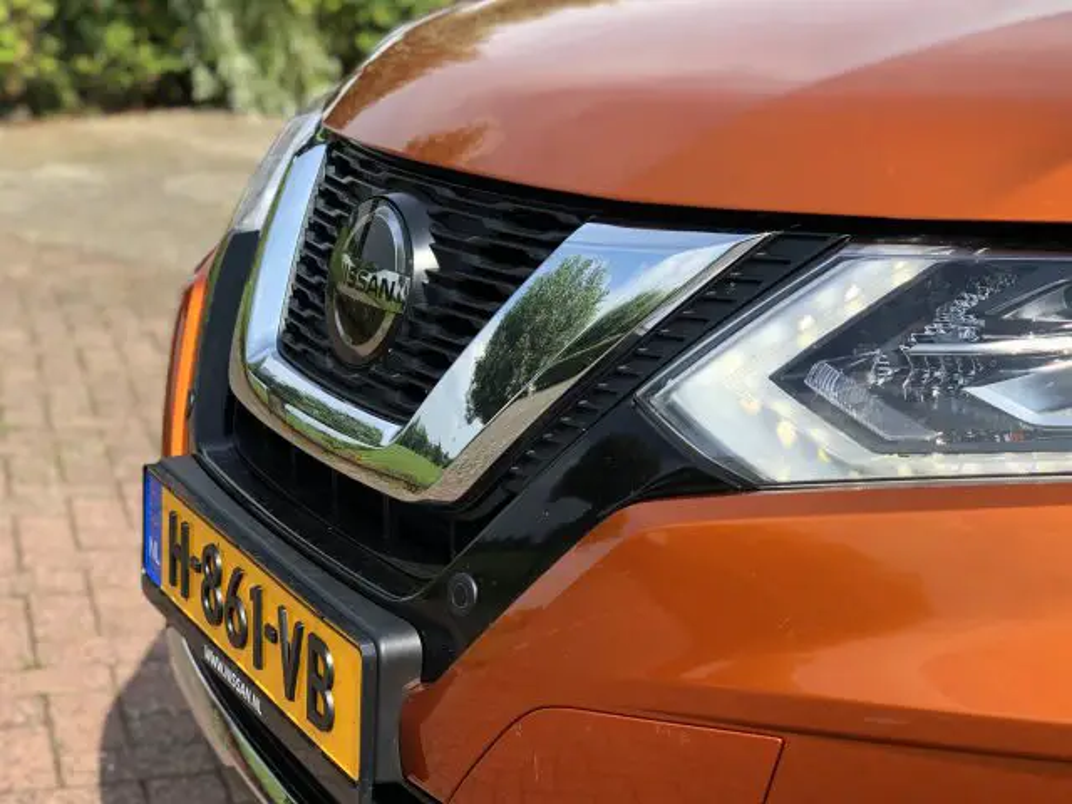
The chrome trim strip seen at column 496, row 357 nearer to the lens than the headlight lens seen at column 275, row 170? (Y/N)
Y
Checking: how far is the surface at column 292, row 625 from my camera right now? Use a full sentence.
The distance from the camera to the surface at column 292, row 625 is 1.95 metres.
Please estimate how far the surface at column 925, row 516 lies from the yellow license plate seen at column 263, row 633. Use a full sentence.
The surface at column 925, row 516 and the yellow license plate seen at column 263, row 633 are 0.68 metres apart.
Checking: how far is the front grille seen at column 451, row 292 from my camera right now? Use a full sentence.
The distance between the lens and the front grille seen at column 451, row 292 is 1.91 metres.
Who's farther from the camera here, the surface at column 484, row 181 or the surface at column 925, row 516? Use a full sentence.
Comparing how far the surface at column 484, row 181 and the surface at column 925, row 516 are from the camera, the farther is the surface at column 484, row 181.
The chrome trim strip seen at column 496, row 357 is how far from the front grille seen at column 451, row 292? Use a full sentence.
In the real scene, the front grille seen at column 451, row 292 and the chrome trim strip seen at column 496, row 357 are separated by 0.11 metres, point to point.
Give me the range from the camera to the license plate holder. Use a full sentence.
The distance between the lens and the license plate holder is 1.93 metres.
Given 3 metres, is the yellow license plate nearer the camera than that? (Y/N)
Y
